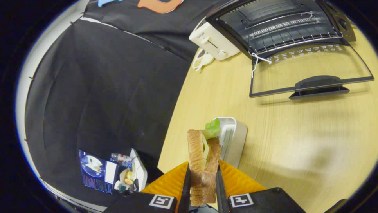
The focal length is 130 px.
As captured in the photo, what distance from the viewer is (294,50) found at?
7.76 inches

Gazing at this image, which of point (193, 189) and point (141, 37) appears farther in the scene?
point (141, 37)

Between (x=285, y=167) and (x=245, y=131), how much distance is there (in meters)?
0.118

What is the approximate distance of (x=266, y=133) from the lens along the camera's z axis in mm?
202

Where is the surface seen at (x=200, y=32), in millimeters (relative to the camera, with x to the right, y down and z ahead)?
(25, -254, 323)

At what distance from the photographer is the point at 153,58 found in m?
0.893

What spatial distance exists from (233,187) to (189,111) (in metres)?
0.410

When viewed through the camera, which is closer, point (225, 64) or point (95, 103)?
point (225, 64)

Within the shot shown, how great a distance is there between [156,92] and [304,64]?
906mm

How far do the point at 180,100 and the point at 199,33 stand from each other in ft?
1.196

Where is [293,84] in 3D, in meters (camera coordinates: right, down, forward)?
(0.201, -0.055, 0.187)

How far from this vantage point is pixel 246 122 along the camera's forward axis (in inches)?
10.01

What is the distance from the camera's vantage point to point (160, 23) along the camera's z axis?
67.6 centimetres

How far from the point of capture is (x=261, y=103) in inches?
9.49

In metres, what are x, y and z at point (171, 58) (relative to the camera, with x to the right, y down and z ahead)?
(-0.146, -0.440, 0.952)

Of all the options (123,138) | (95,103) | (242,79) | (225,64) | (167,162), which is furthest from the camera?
(123,138)

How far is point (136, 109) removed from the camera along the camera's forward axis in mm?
889

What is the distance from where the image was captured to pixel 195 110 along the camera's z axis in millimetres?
453

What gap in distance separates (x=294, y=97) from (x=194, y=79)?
1.507 feet

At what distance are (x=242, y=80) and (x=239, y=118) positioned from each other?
123 millimetres

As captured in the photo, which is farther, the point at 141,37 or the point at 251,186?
the point at 141,37

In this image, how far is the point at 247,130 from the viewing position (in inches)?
9.57

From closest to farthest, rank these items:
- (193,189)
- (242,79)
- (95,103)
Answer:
(193,189) → (242,79) → (95,103)
